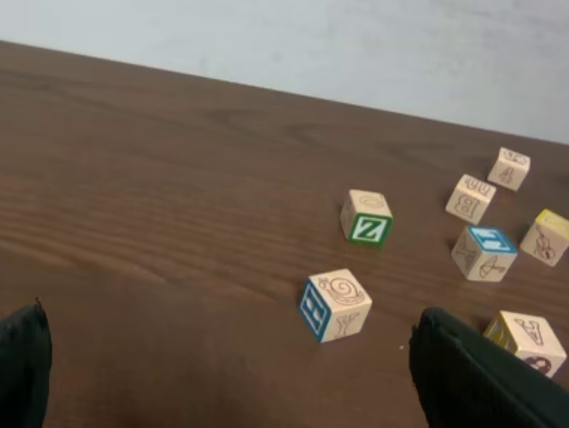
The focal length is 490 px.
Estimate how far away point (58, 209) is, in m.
0.358
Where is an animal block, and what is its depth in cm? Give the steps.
Pixel: (551, 233)
Edges: (537, 257), (561, 217)
Size in pixels = √((561 - 537)² + (257 - 217)²) = 47 px
Physical size ≈ 3.8 cm
Depth = focal length · physical size / size in pixels = 490 · 3.8 / 47 = 39.6 cm
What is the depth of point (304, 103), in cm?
58.4
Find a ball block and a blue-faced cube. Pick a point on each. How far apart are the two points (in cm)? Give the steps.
Ball block: at (472, 196), depth ≈ 42.1 cm
Blue-faced cube: at (483, 254), depth ≈ 35.0 cm
Offset across the image ≈ 4.6 cm
Depth offset = 42.1 - 35.0 = 7.1 cm
Distance = √(offset across the image² + depth offset²) = √(4.6² + 7.1²) = 8.5 cm
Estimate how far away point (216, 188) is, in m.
0.412
